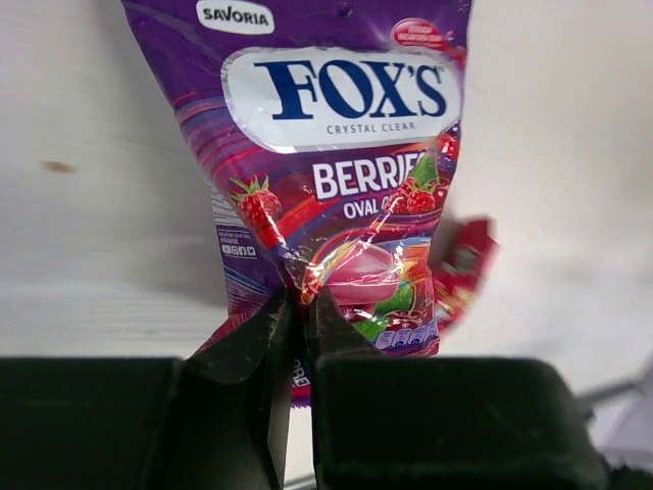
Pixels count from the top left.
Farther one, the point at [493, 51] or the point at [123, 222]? the point at [493, 51]
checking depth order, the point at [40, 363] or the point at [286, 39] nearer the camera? the point at [40, 363]
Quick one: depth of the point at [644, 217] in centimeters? approx. 38 cm
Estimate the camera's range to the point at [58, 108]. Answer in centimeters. approx. 12 cm
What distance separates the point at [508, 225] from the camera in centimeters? approx. 27 cm
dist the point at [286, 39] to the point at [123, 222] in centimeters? approx. 9 cm
